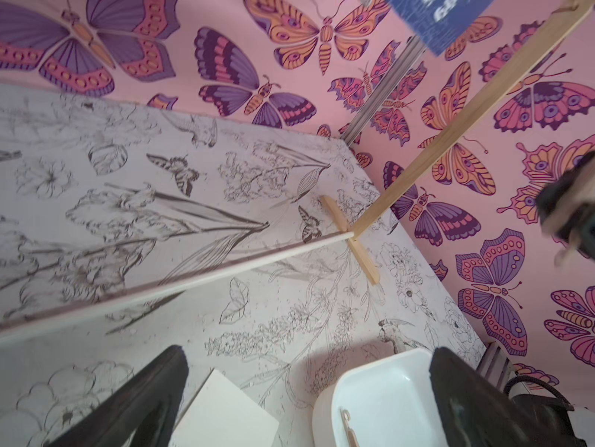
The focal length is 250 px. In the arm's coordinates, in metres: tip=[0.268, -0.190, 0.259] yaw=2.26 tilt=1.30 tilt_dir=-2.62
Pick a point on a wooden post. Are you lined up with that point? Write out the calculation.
Wooden post: pixel (571, 14)
Going straight down, the gripper lands at: (180, 437)
Offset right in the picture ≈ 0.224 m
Offset up in the picture ≈ 0.319 m
Picture right, in the arm's axes = (cos(yaw), sin(yaw)) = (cos(2.26), sin(2.26)) = (-0.636, 0.772)
Picture up, in the arm's axes = (-sin(yaw), cos(yaw)) = (-0.772, -0.636)
Move = offset right × picture right + offset up × picture up = 0.224 × (-0.636, 0.772) + 0.319 × (-0.772, -0.636) = (-0.389, -0.030) m
Goal = tip + move = (0.268, -0.190) + (-0.389, -0.030) = (-0.121, -0.220) m
Length of the move = √((-0.389)² + (-0.030)²) = 0.390 m
Lined up (within 0.02 m)? 0.390 ≥ 0.02, so no
